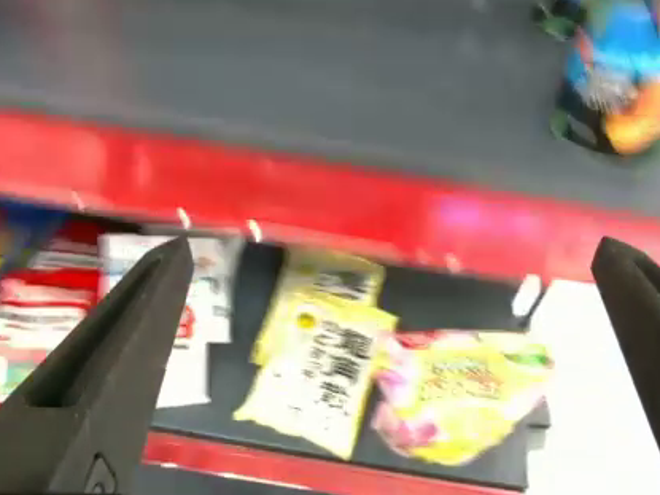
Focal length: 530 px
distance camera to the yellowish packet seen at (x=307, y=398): 597 millimeters
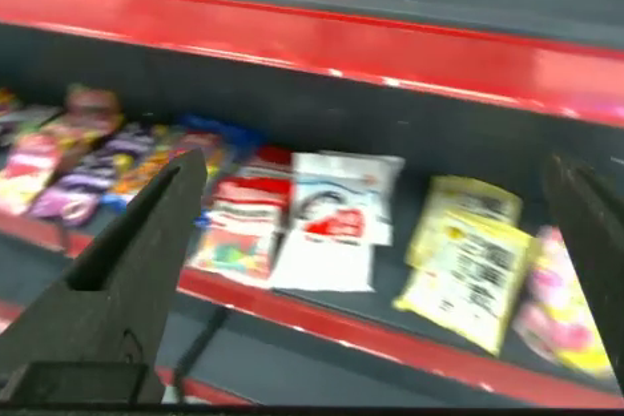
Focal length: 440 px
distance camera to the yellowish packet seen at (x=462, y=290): 583 millimeters
